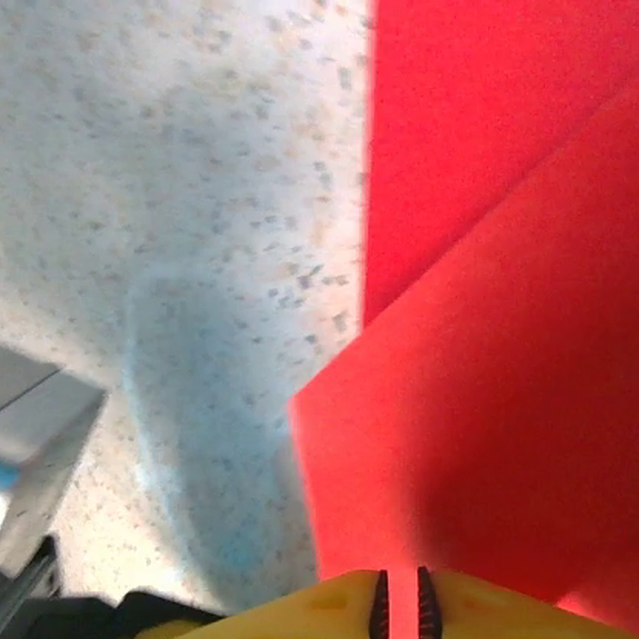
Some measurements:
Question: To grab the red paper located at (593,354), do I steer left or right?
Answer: Right

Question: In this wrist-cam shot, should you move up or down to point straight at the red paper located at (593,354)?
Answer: Up

